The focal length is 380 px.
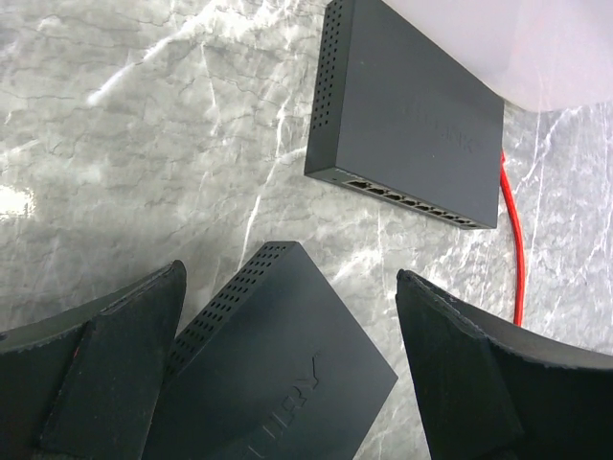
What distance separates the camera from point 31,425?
6.7 centimetres

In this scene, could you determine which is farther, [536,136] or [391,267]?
[536,136]

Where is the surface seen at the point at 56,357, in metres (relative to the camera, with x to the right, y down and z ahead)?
(-0.049, 0.024, 0.072)

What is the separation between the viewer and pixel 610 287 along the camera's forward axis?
51.2cm

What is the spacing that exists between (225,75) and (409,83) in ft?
0.345

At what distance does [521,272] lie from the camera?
1.117 ft

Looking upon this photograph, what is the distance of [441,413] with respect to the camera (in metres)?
0.101

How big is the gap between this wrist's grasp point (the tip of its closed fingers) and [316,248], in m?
0.053

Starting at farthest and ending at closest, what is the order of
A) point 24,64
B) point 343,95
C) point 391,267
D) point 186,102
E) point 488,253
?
1. point 488,253
2. point 391,267
3. point 343,95
4. point 186,102
5. point 24,64

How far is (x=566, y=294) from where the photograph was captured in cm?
41.3

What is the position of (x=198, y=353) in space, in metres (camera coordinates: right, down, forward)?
(-0.038, 0.043, 0.132)

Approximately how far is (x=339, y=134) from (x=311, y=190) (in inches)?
1.35

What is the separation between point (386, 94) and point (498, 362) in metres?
0.162

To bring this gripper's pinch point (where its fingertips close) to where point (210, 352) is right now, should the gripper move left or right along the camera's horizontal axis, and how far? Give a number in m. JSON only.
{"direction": "left", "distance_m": 0.028}

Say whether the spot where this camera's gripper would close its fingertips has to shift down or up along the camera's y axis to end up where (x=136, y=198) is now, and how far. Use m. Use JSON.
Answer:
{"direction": "up", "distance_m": 0.031}

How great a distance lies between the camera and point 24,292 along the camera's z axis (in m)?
0.124

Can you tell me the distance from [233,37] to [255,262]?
0.344ft

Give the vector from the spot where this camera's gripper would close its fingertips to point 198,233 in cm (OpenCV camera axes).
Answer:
(-4.0, -1.7, 1.2)

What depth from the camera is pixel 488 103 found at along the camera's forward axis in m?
0.267

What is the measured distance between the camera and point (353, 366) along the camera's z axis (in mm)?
177

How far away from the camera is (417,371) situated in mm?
122

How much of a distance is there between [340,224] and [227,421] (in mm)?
115

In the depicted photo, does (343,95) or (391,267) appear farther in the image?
(391,267)

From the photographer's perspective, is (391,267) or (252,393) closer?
(252,393)

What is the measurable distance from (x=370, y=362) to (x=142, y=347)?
0.372 ft

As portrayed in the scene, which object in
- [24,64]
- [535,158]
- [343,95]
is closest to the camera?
[24,64]

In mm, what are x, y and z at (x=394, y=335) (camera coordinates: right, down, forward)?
(56, 65, 236)
